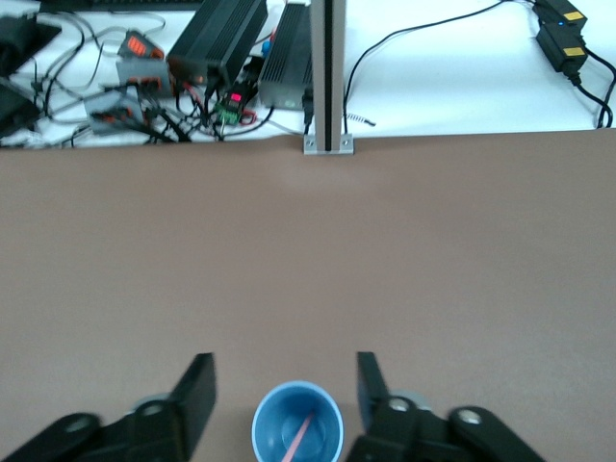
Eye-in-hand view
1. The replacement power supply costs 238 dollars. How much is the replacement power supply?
It costs 238 dollars.
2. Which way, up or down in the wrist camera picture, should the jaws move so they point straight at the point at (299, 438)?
down
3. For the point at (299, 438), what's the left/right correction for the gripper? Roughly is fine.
right 2 mm
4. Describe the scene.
A plain brown surface fills most of the view, with two black gripper fingers and a blue cup holding a pink stick at the bottom. Behind it is a white surface with black electronic boxes, tangled cables and an upright metal post.
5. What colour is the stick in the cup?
Pink
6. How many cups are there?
One
